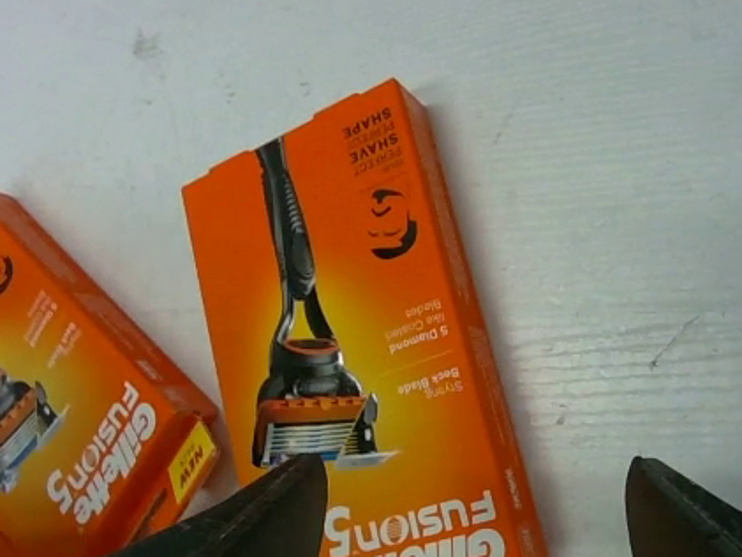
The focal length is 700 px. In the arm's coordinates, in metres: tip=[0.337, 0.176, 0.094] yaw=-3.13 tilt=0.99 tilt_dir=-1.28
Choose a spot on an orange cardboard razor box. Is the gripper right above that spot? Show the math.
Orange cardboard razor box: pixel (348, 332)
Where the gripper would land: (570, 447)
Gap right in the picture ≈ -0.072 m
Gap up in the picture ≈ 0.039 m
Picture right, in the arm's axes = (cos(yaw), sin(yaw)) = (cos(-3.13), sin(-3.13)) = (-1.000, -0.012)
Picture up, in the arm's axes = (-sin(yaw), cos(yaw)) = (0.012, -1.000)
Move = gap right × picture right + gap up × picture up = -0.072 × (-1.000, -0.012) + 0.039 × (0.012, -1.000) = (0.072, -0.038) m
New position = tip + move = (0.337, 0.176) + (0.072, -0.038) = (0.409, 0.138) m
Distance to move = √(0.072² + (-0.038)²) = 0.081 m
Lined up (within 0.02 m)? 0.081 ≥ 0.02, so no
